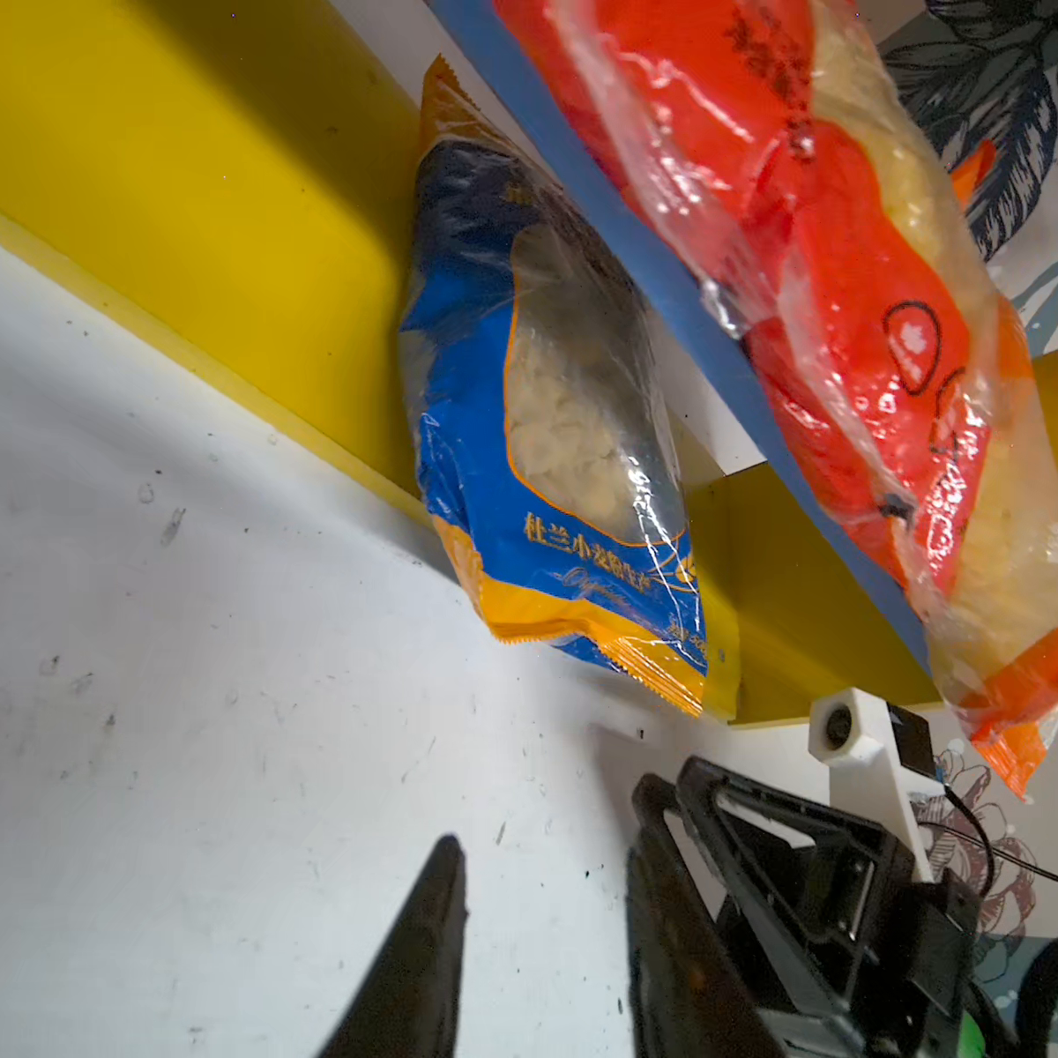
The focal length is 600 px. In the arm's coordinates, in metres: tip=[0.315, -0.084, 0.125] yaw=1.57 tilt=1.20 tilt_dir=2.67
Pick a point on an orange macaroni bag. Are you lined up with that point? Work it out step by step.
Orange macaroni bag: at (733, 108)
Where the gripper would land if lowered straight down: (214, 868)
Gap right in the picture ≈ -0.020 m (measured in the arm's xy plane; from this camera angle, the point appears right of the landing spot)
Gap up in the picture ≈ 0.097 m
Picture right, in the arm's axes = (cos(yaw), sin(yaw)) = (cos(1.57), sin(1.57)) = (0.001, 1.000)
Picture up, in the arm's axes = (-sin(yaw), cos(yaw)) = (-1.000, 0.001)
Move = gap right * picture right + gap up * picture up = -0.020 * (0.001, 1.000) + 0.097 * (-1.000, 0.001) = (-0.097, -0.020) m
Goal = tip + move = (0.315, -0.084) + (-0.097, -0.020) = (0.218, -0.104) m
Length of the move = sqrt((-0.097)^2 + (-0.020)^2) = 0.099 m
Lined up (within 0.02 m)? 0.099 >= 0.02, so no
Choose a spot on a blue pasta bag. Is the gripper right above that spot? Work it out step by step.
Blue pasta bag: at (527, 365)
Where the gripper would land if lowered straight down: (214, 868)
Gap right in the picture ≈ 0.041 m
Gap up in the picture ≈ 0.148 m
Picture right, in the arm's axes = (cos(yaw), sin(yaw)) = (cos(1.57), sin(1.57)) = (0.001, 1.000)
Picture up, in the arm's axes = (-sin(yaw), cos(yaw)) = (-1.000, 0.001)
Move = gap right * picture right + gap up * picture up = 0.041 * (0.001, 1.000) + 0.148 * (-1.000, 0.001) = (-0.148, 0.041) m
Goal = tip + move = (0.315, -0.084) + (-0.148, 0.041) = (0.167, -0.043) m
Length of the move = sqrt((-0.148)^2 + 0.041^2) = 0.154 m
Lined up (within 0.02 m)? 0.154 >= 0.02, so no
